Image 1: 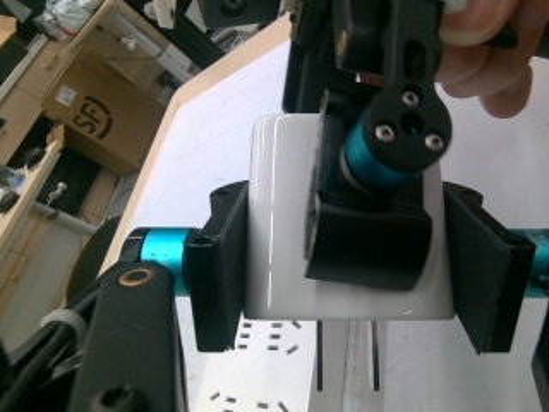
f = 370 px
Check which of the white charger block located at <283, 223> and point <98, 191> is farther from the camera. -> Point <98, 191>.
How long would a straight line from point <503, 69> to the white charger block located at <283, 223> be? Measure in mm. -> Around 101mm.
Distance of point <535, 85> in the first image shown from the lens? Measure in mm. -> Around 212mm.
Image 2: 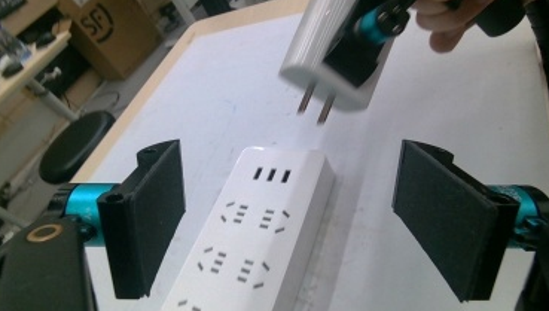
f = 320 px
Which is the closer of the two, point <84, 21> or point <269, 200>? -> Point <269, 200>.
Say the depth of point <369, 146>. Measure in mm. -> Around 301mm.
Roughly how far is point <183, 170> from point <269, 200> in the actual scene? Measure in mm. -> Around 157mm.
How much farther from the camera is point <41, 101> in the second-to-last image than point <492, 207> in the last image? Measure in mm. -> 2680mm.
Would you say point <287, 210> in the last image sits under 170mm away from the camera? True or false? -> False.
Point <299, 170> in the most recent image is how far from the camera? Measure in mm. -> Around 271mm.
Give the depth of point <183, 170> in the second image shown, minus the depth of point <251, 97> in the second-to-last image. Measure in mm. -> -104mm.
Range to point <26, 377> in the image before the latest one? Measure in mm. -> Around 61mm.
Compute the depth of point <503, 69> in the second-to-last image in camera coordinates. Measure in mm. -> Around 123mm.
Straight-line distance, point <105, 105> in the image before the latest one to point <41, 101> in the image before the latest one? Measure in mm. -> Around 453mm.
